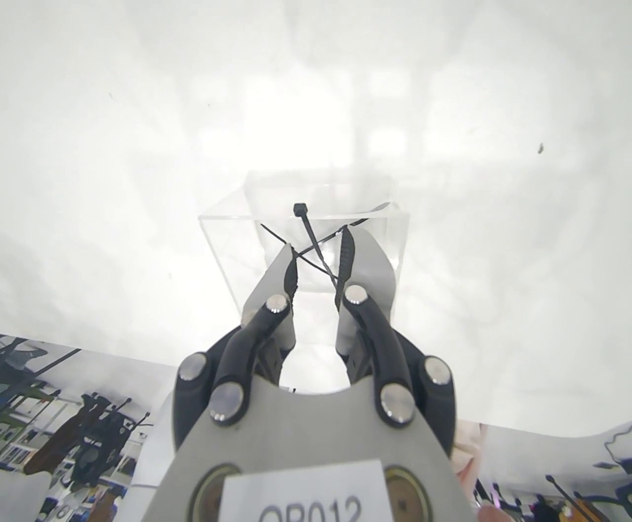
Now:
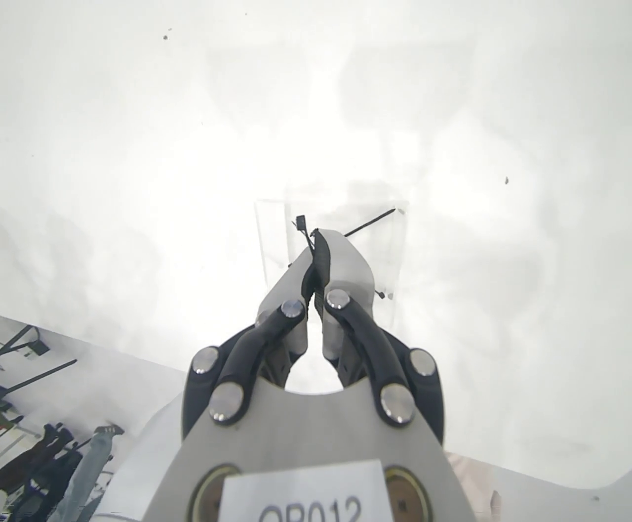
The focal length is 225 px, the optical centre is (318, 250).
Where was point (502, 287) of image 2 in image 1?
[517, 277]
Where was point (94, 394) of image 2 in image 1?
[115, 365]
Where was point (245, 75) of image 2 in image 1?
[151, 10]
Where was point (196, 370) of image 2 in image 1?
on the gripper
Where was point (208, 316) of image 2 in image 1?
[191, 319]
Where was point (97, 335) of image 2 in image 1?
[83, 340]
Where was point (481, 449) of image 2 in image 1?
[477, 411]
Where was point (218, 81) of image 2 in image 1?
[114, 24]
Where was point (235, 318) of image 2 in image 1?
[221, 319]
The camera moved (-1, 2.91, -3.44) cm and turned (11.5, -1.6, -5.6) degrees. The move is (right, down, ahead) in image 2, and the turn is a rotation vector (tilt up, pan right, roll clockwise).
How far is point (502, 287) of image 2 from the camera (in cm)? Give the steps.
Match in image 1: (517, 277)
Lens distortion: small
Without the rotation = (517, 277) rotated by (-11.5, 1.6, 5.6) degrees = (534, 348)
Disparity in y = 348 − 287 = 61 px
Pixels from centre = 348 − 250 = 98 px
Depth = (focal length × move down − pixels from centre × move ahead) ÷ disparity = (225 × 2.91 − 98 × (-3.44)) ÷ 61 = (654.75 − (-337.12)) ÷ 61 = 991.87 ÷ 61 = 16.3 cm
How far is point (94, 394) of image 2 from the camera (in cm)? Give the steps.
Match in image 1: (115, 365)
Lens distortion: too large to triangulate
Depth ≈ 227.0 cm
